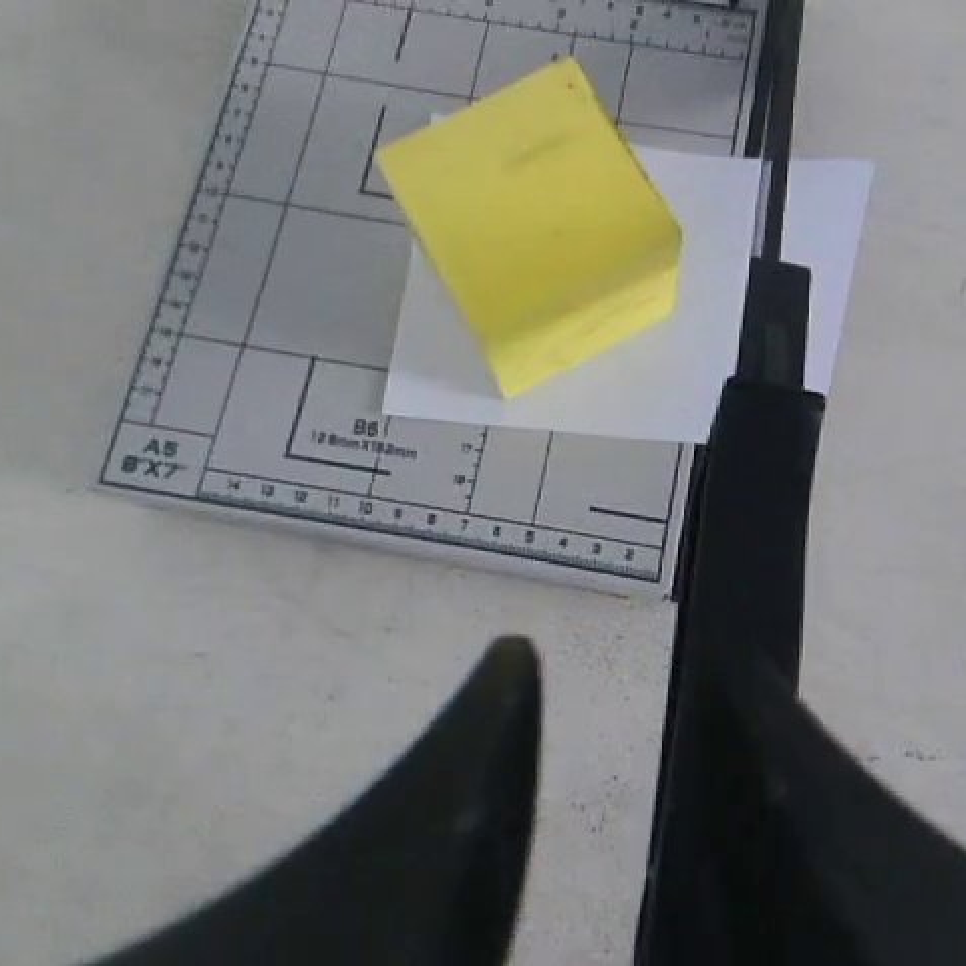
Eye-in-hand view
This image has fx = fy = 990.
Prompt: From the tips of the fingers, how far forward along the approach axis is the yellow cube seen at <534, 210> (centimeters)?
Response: 15.9

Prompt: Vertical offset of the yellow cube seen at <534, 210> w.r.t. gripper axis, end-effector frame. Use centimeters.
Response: up 3.8

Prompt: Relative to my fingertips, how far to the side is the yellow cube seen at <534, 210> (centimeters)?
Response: left 2.2

